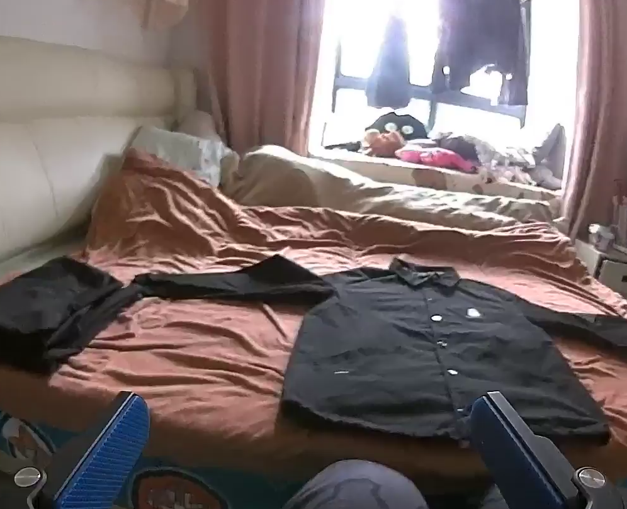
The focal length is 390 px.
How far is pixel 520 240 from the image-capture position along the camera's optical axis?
1.18m

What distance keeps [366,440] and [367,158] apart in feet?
5.99

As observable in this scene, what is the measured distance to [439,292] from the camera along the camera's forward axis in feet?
2.89

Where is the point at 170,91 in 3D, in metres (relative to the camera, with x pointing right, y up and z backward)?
(-0.709, 0.826, -1.718)

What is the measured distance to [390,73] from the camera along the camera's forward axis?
2.14 m

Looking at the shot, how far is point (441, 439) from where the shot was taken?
0.39 m

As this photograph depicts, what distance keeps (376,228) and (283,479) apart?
37.55 inches

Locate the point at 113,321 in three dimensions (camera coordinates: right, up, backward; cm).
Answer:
(-35.8, -11.7, -61.7)

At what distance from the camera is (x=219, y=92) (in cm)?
185.7

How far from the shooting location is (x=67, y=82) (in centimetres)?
98.6

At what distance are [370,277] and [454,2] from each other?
80.62 inches

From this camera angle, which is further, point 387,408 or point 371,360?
point 371,360

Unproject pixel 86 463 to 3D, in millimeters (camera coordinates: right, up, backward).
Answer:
(-54, -49, -70)

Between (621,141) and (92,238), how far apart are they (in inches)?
101.01

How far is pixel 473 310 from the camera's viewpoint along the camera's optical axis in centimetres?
79.4

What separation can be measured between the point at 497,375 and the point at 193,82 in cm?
194.7

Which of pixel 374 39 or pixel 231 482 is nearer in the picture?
pixel 231 482

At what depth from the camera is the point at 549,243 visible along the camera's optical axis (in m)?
1.16

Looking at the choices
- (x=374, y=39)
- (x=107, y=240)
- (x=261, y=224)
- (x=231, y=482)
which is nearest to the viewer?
(x=231, y=482)

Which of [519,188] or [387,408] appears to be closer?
[387,408]

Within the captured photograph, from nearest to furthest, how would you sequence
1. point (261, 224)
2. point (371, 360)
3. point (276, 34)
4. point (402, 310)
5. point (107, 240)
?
point (371, 360)
point (402, 310)
point (107, 240)
point (261, 224)
point (276, 34)

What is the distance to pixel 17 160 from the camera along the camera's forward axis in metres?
0.79
